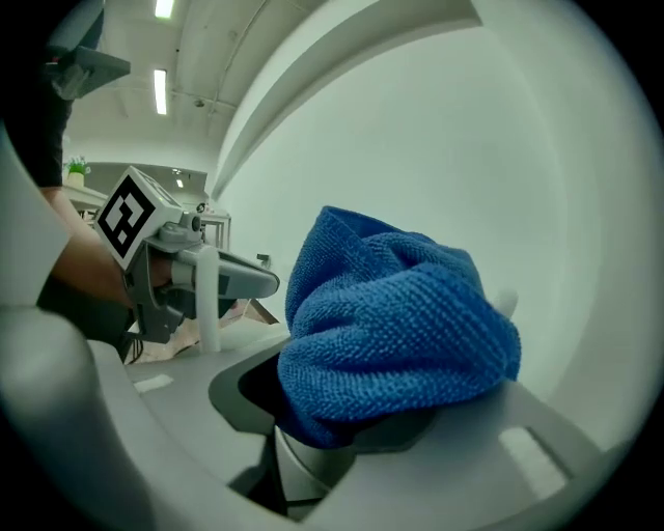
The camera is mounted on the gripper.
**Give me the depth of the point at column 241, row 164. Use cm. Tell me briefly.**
Approximately 157.5 cm.

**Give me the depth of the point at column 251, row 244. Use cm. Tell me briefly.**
Approximately 112.6 cm.

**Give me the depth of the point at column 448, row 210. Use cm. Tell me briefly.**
Approximately 29.2 cm.

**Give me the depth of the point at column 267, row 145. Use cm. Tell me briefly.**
Approximately 101.0 cm.

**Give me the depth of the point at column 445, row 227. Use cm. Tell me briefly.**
Approximately 30.1 cm.

